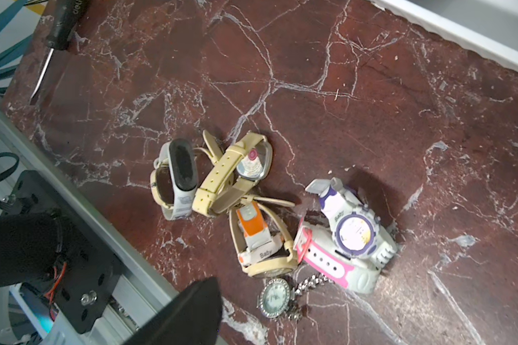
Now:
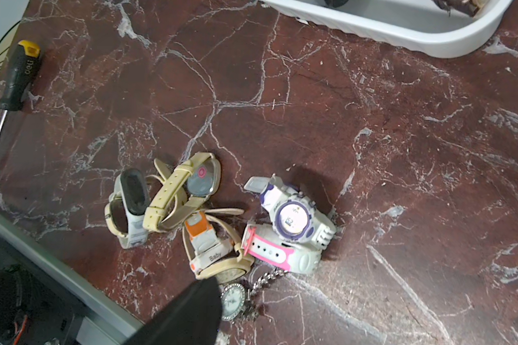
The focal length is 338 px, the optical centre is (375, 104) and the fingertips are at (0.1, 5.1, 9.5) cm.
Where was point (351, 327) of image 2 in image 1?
out of view
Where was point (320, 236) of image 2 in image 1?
[381, 255]
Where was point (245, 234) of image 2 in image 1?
[299, 235]
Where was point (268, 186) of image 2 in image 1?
[330, 191]
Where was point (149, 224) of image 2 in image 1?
[199, 207]
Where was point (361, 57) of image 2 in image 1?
[444, 60]
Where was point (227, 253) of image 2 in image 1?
[276, 250]
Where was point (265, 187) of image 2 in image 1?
[326, 192]
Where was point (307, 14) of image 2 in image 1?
[386, 3]
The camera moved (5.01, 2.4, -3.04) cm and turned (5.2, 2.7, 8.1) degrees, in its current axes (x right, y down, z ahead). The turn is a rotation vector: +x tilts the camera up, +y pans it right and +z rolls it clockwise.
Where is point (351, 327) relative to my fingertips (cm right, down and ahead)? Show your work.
Same point in image 1: out of view, so can't triangulate
Estimated depth ≈ 25.3 cm
Right of the camera ≈ -1.8 cm
Down from the camera ≈ 15.6 cm
Offset = (right, down, depth) − fingertips = (-1.8, 15.6, 25.3) − (0.1, 5.1, 9.5) = (-1.9, 10.5, 15.8) cm
Is that point where the fingertips would close? no
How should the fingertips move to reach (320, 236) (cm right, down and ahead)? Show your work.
Same point in image 1: (381, 255)
Lens distortion: small
Corrected for the turn = (381, 255) rotated by (-5.2, -2.7, -8.1) degrees = (389, 292)
Disparity in x = 389 − 320 = 69 px
Pixels from centre = 389 − 375 = 14 px
Depth = (focal length × move right − pixels from centre × move ahead) / disparity = (338 × 5.01 − 14 × (-3.04)) / 69 = (1693.38 − (-42.56)) / 69 = 1735.94 / 69 = 25.2 cm
Right of the camera ≈ -4.1 cm
Down from the camera ≈ 9.2 cm
Offset = (right, down, depth) − fingertips = (-4.1, 9.2, 25.2) − (0.1, 5.1, 9.5) = (-4.2, 4.1, 15.7) cm
Is that point where the fingertips would close? no
